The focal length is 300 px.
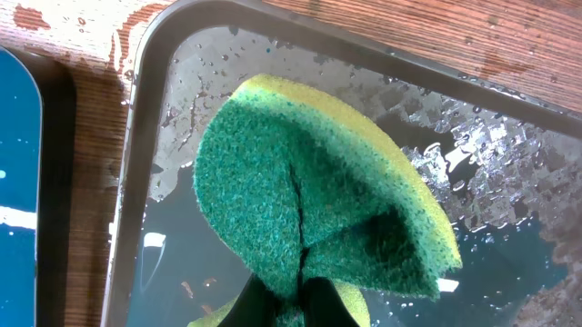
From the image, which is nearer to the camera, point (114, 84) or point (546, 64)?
point (114, 84)

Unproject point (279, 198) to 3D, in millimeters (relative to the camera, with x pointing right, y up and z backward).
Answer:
(-3, -9, -78)

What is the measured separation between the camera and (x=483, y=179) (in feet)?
0.722

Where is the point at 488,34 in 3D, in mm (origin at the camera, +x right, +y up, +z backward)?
(128, 85, -190)

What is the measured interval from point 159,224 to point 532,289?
1.055 feet

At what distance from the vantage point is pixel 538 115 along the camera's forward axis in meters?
0.208

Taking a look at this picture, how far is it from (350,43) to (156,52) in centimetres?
10.8

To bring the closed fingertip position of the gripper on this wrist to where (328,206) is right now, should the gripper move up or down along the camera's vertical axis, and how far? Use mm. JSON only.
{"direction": "up", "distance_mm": 23}

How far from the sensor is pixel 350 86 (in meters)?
0.187

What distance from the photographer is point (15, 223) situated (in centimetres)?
18.8

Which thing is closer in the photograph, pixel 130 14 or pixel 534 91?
pixel 130 14

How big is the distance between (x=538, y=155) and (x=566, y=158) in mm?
24

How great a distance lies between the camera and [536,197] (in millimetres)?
231

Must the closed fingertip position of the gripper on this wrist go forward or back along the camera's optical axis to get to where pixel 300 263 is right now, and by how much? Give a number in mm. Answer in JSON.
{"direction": "back", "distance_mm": 19}

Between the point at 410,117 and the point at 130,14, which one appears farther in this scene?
the point at 410,117

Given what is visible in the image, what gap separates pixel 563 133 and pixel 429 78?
12.1cm

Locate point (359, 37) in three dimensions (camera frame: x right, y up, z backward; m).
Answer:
(0.038, 0.072, -0.166)

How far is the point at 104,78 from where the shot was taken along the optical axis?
6.72 inches

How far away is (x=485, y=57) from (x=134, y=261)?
0.911 feet

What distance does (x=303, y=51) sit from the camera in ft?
0.581

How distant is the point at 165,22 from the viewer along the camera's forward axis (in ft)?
0.504

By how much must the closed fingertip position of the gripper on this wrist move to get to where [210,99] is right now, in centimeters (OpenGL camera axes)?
(-4.8, 7.3, -8.4)

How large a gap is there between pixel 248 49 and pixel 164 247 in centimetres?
14.5

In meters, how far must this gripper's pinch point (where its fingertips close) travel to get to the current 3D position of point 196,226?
0.127

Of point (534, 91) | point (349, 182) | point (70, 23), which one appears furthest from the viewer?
point (534, 91)

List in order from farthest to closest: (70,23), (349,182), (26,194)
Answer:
(26,194) → (70,23) → (349,182)

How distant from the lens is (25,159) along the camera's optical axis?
0.177m
